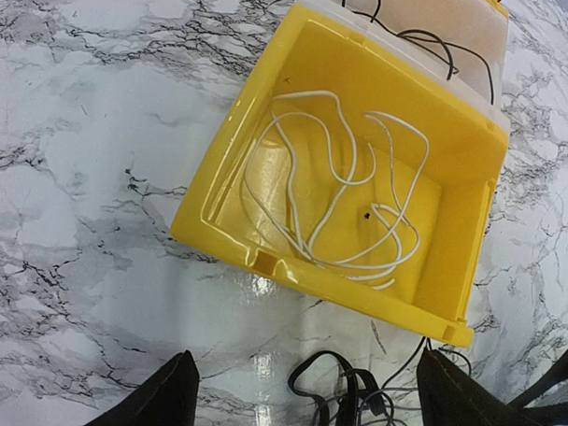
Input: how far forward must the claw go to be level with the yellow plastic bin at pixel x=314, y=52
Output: about 101 mm
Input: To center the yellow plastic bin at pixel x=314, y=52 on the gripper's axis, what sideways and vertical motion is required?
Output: right: 4 mm, up: 97 mm
